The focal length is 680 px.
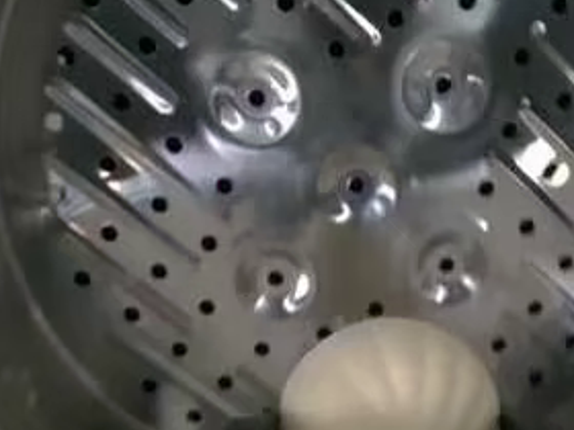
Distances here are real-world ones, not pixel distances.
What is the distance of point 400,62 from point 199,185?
0.092 m

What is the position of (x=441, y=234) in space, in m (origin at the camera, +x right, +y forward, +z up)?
(0.064, 0.277, -0.008)

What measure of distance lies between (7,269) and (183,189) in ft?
0.245

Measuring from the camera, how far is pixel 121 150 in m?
0.277

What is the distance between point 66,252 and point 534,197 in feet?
0.629

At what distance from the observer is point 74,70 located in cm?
27.0

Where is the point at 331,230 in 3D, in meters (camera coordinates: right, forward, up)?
(0.019, 0.280, -0.007)

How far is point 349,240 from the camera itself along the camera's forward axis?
28.0 cm

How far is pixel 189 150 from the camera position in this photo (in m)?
0.276

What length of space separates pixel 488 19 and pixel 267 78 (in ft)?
0.285

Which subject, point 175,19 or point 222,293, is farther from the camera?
point 222,293

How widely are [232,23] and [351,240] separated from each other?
95 millimetres

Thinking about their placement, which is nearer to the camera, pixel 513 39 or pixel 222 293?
pixel 513 39

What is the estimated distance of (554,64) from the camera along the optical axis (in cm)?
26.0

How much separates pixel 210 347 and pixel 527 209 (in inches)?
5.76

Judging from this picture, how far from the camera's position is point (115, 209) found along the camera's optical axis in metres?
0.282

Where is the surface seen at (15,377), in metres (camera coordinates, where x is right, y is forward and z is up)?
(-0.100, 0.258, -0.061)

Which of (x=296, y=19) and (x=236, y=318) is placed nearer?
(x=296, y=19)

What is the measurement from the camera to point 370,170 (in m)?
0.273

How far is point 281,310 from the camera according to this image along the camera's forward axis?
0.289m

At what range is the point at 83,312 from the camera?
0.291m
